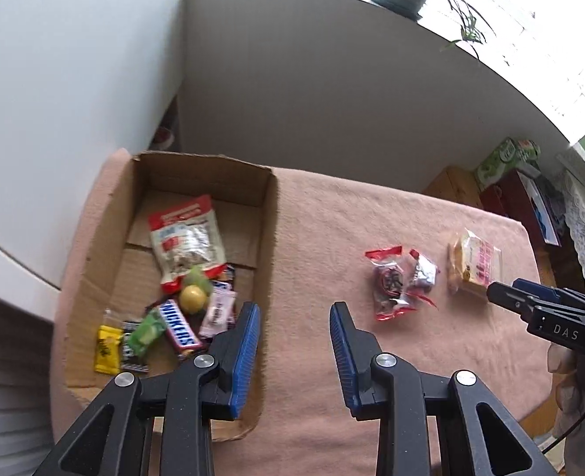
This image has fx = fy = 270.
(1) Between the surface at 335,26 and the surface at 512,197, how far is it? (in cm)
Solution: 79.8
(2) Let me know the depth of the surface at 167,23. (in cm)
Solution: 36.4
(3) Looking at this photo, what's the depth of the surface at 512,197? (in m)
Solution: 0.716
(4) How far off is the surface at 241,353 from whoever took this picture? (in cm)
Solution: 8.2
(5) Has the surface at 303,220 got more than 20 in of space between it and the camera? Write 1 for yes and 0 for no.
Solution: 0
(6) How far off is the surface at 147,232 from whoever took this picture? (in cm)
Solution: 26.5
